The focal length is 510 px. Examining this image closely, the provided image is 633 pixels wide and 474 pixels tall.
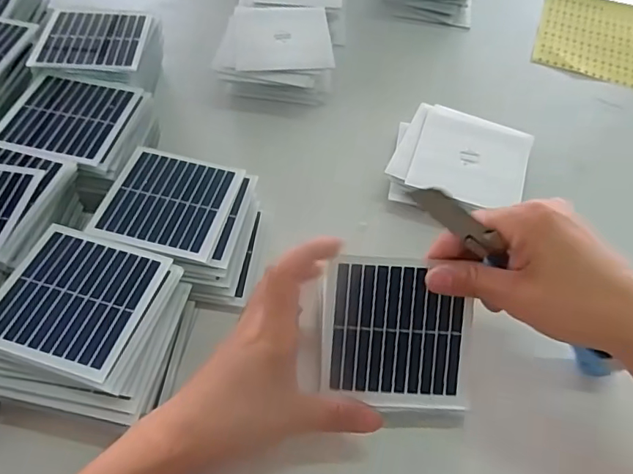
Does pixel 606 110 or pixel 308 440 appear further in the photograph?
pixel 606 110

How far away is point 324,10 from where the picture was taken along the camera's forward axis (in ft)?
1.672

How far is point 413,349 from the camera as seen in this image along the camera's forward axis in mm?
312

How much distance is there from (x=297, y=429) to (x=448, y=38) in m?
0.456

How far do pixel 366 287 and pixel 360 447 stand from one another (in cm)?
10.6

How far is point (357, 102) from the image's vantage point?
1.616 feet

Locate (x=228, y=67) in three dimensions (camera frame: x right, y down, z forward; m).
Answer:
(-0.079, -0.151, 0.452)

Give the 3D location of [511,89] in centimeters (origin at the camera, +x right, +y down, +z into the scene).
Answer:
(20.0, -15.1, 52.3)

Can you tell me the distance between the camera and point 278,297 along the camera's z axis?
28.9 cm

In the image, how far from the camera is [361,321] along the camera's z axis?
1.018 feet

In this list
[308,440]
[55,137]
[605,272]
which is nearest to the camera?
[605,272]

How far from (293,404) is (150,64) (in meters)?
0.343

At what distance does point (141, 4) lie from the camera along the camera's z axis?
22.11 inches

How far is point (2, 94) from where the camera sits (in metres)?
0.421

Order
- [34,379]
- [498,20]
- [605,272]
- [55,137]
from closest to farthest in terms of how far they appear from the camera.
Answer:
[605,272], [34,379], [55,137], [498,20]

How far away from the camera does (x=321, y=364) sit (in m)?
0.312

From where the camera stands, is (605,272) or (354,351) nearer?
(605,272)

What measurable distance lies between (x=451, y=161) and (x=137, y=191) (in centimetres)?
25.0

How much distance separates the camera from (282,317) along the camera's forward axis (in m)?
0.289

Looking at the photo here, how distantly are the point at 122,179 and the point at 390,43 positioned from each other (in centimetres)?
32.2

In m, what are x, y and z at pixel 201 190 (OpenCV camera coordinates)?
(-0.087, -0.036, 0.385)

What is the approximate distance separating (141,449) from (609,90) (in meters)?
0.545

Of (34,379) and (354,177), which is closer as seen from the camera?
(34,379)
